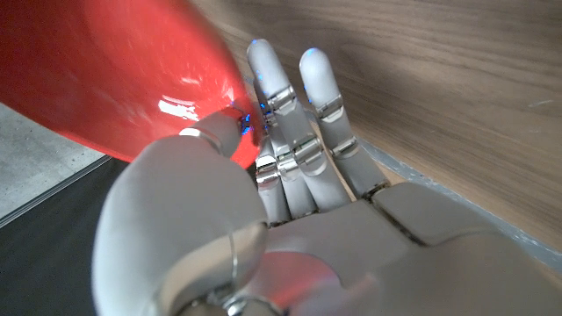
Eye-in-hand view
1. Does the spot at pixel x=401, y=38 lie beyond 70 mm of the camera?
Yes.
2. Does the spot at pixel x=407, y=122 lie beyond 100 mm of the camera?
Yes.
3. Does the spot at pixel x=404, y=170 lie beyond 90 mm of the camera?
Yes.
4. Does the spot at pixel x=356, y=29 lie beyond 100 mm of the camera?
Yes.
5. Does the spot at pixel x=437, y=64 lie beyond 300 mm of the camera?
No.
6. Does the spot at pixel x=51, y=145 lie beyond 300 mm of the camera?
Yes.
